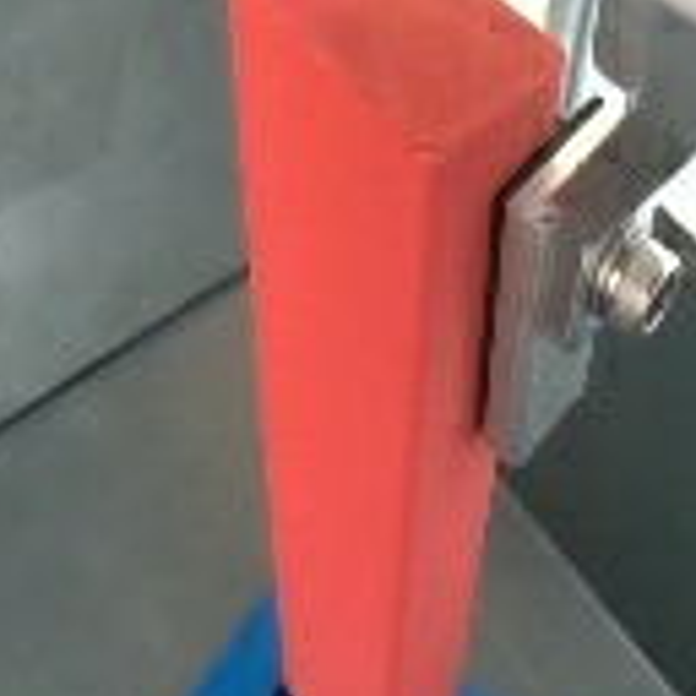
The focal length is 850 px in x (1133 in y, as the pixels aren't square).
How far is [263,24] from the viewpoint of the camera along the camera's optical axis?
120 millimetres

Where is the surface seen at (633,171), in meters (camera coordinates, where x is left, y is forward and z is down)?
(-0.038, 0.112, -0.017)

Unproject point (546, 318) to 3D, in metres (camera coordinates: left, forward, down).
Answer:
(-0.028, 0.118, -0.003)

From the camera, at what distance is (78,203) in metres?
0.517

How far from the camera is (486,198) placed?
4.51 inches

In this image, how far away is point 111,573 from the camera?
0.445 metres

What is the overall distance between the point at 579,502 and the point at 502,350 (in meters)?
0.337

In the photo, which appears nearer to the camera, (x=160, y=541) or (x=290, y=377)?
(x=290, y=377)

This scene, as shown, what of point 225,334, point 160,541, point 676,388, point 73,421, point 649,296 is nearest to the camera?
point 649,296

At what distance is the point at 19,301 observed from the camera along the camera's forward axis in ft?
1.633

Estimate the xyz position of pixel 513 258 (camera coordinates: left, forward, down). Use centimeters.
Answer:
(-2.3, 11.6, -0.9)

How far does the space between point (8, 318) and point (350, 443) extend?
397 millimetres

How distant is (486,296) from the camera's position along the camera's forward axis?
0.412 feet

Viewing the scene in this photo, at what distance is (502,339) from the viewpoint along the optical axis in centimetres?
12.4

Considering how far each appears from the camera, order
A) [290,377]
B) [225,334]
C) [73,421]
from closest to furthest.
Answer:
1. [290,377]
2. [73,421]
3. [225,334]

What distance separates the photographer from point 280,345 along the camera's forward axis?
0.502ft

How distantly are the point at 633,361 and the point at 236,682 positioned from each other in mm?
217

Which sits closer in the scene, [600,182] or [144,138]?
[600,182]

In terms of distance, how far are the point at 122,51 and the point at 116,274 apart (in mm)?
101

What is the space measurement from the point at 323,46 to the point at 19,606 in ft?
1.256

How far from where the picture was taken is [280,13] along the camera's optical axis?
11.7cm

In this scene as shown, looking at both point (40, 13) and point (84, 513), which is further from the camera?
point (40, 13)

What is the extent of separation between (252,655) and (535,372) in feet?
0.887
